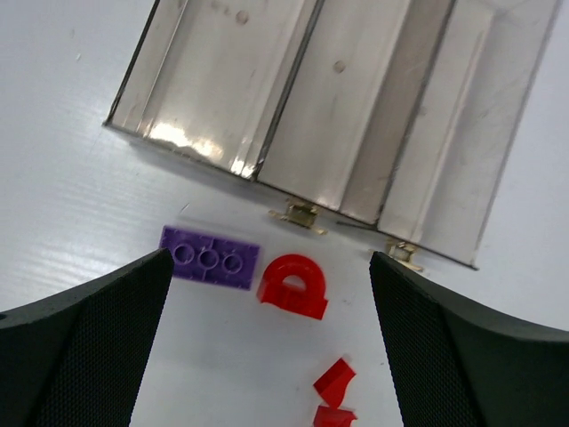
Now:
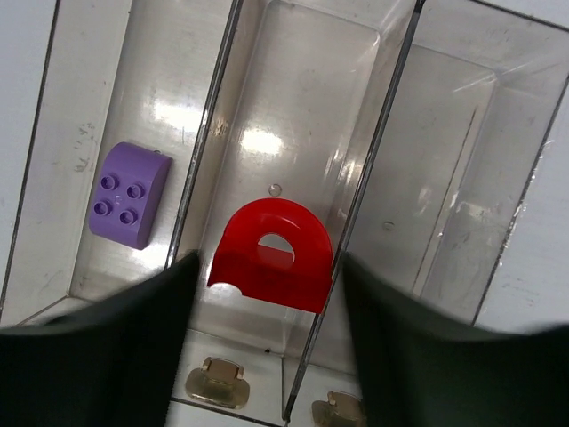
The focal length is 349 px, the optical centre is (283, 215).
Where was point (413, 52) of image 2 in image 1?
out of view
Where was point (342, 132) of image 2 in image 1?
[394, 29]
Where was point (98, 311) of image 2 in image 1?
on the gripper
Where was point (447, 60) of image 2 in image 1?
out of view
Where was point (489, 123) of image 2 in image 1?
[489, 44]
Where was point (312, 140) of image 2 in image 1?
[372, 30]
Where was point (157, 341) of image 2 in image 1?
on the gripper
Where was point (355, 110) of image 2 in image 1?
[404, 14]
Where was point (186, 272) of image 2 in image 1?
on the gripper
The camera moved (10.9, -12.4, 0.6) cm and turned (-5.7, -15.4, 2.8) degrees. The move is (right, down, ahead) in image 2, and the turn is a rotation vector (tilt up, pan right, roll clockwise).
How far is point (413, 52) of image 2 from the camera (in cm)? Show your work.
In image 1: out of view, so can't triangulate
Depth ≈ 20.9 cm
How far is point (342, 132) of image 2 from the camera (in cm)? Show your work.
In image 1: (394, 29)
Lens distortion: small
With the camera's turn undone = (394, 29) rotated by (5.7, 15.4, -2.8) degrees = (510, -58)
Parallax in y = -58 − 132 = -190 px
Pixels from centre = -58 − 215 = -273 px
Depth = (focal length × move down − pixels from centre × move ahead) / parallax = (349 × (-12.4) − (-273) × 0.6) / (-190) = (-4327.6 − (-163.8)) / (-190) = -4163.8 / (-190) = 21.9 cm
